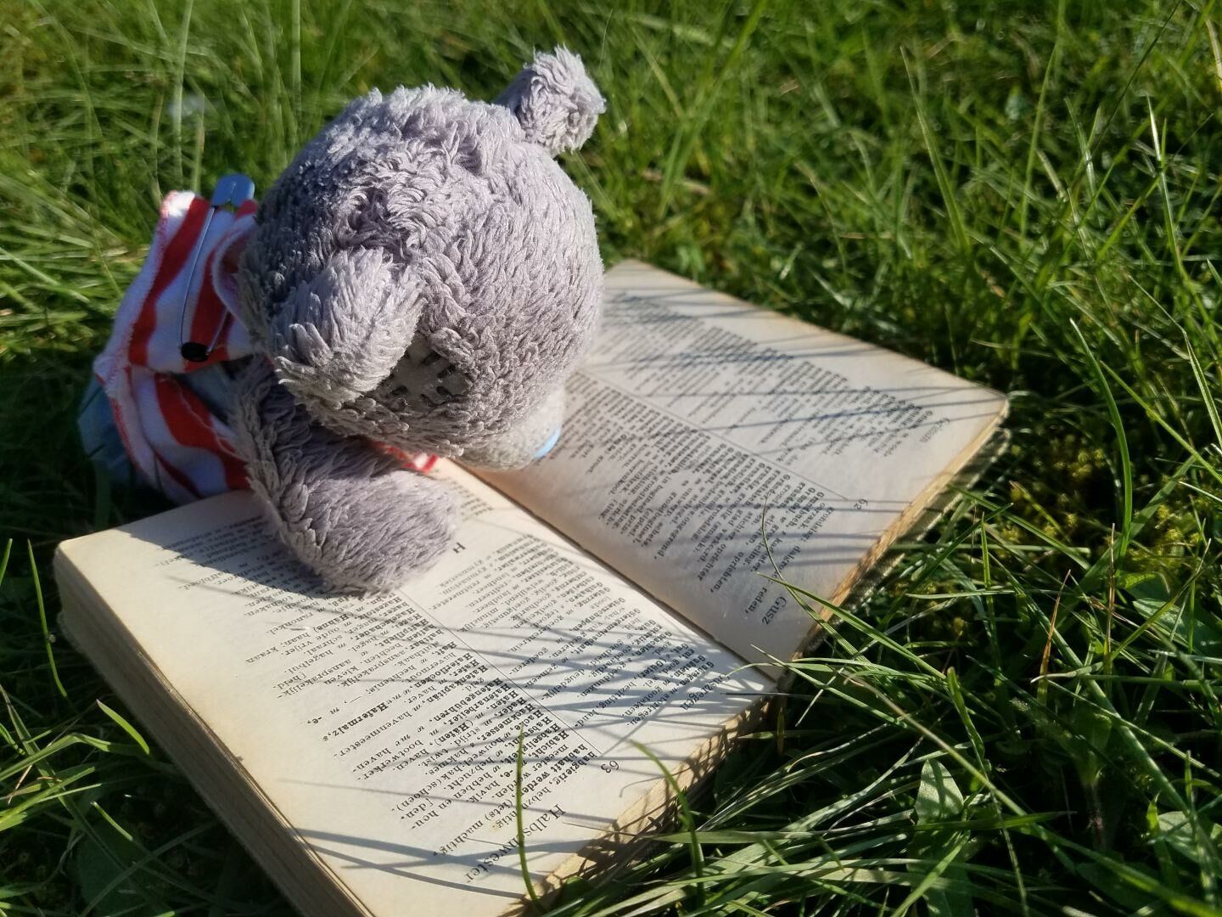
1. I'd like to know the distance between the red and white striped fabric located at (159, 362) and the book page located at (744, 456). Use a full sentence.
Taking depth into account, the red and white striped fabric located at (159, 362) and the book page located at (744, 456) are 12.0 cm apart.
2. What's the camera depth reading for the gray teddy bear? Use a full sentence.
The distance from the camera to the gray teddy bear is 20.2 cm.
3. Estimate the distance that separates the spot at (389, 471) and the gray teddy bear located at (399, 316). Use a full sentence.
The gray teddy bear located at (399, 316) lies at a distance from the spot at (389, 471) of about 4.6 cm.
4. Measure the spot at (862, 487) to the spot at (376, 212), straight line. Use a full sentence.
Taking depth into account, the spot at (862, 487) and the spot at (376, 212) are 11.2 cm apart.
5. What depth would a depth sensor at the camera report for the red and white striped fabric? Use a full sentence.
The distance between the camera and the red and white striped fabric comes out to 24.4 cm.
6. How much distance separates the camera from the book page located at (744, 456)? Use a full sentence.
The z-distance from the camera to the book page located at (744, 456) is 26.6 cm.
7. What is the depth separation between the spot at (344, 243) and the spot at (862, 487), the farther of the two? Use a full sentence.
Compared with the spot at (344, 243), the spot at (862, 487) is farther from the lens by 4.6 cm.
